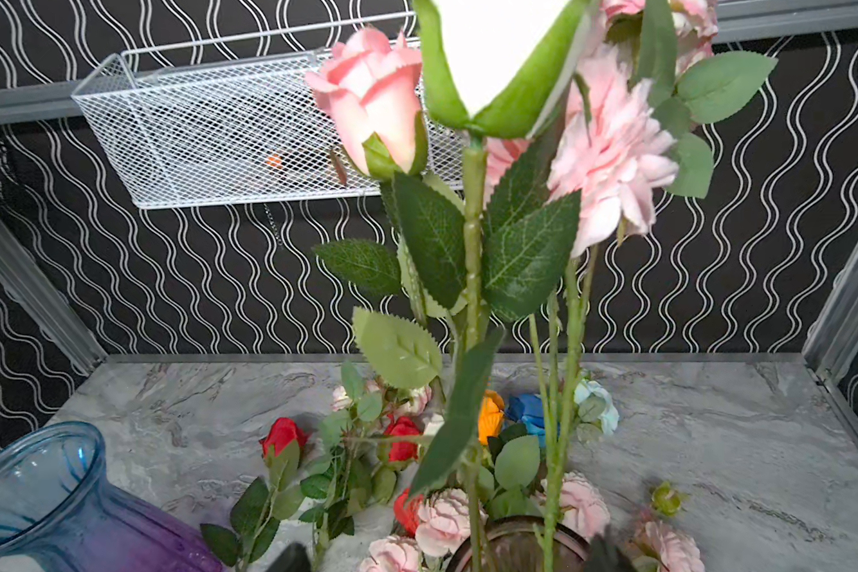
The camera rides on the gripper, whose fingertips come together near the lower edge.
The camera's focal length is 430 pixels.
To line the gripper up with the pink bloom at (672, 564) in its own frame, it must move 260 mm down.
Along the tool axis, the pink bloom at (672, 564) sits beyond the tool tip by 180 mm.
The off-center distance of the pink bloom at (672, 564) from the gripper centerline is 199 mm right.
